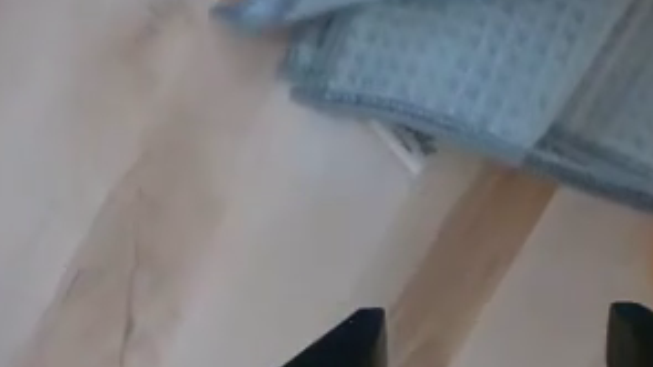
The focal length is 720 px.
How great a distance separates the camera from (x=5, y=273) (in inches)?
10.42

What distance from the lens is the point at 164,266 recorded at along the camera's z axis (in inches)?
10.14

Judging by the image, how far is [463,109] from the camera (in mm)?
233

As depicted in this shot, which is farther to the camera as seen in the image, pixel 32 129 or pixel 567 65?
pixel 32 129

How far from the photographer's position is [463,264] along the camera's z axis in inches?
9.61

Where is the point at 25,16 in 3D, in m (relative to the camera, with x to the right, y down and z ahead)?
(-0.100, -0.056, 0.259)

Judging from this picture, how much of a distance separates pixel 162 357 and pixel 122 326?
0.057ft

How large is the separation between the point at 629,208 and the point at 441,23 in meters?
0.09

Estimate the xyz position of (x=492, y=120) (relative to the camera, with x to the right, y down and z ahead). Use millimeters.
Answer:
(55, -21, 233)

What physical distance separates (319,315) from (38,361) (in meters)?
0.10

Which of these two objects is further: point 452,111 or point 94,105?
point 94,105

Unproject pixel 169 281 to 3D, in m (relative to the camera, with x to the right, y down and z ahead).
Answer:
(-0.053, 0.034, 0.258)

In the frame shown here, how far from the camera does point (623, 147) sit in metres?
0.23

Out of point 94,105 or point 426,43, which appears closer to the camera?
point 426,43

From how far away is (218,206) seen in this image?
0.25 metres

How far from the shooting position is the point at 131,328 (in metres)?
0.26

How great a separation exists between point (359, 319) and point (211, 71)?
0.17 meters

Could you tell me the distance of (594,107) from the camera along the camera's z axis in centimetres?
23.5

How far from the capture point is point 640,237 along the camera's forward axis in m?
0.23

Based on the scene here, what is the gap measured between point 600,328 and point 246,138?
0.457 feet

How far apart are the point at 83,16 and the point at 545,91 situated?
0.517ft
